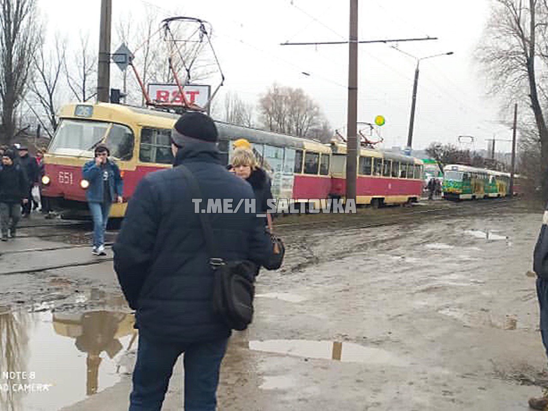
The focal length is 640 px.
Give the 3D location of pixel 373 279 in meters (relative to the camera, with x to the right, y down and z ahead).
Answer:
(1.54, 1.15, 10.00)

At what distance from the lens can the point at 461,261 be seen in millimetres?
12484

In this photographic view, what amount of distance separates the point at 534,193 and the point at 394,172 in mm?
8694

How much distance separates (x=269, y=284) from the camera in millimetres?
9164

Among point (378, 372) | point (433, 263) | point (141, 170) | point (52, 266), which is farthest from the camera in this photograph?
point (141, 170)

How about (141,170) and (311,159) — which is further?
(311,159)

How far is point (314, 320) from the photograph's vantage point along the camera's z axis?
712 centimetres

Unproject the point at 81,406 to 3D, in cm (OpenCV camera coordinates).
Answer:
(-130, 136, 437)

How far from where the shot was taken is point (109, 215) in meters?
13.9

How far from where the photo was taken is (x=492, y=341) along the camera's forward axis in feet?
21.4

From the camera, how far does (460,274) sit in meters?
10.8

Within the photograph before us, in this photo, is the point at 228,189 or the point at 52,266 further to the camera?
the point at 52,266

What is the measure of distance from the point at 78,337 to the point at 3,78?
29.1 m

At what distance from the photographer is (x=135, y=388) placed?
10.5 ft

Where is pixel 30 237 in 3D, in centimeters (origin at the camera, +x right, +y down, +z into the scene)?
(-471, 62, 1246)

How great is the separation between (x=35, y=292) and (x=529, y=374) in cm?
550

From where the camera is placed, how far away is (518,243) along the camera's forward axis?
16297 mm

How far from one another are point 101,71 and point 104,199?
312 inches

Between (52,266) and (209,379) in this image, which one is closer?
(209,379)

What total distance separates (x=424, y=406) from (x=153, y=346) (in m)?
2.37

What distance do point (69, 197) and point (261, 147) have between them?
296 inches

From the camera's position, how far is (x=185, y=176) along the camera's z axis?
313 centimetres

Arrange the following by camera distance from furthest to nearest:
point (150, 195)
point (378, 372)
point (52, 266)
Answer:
point (52, 266)
point (378, 372)
point (150, 195)
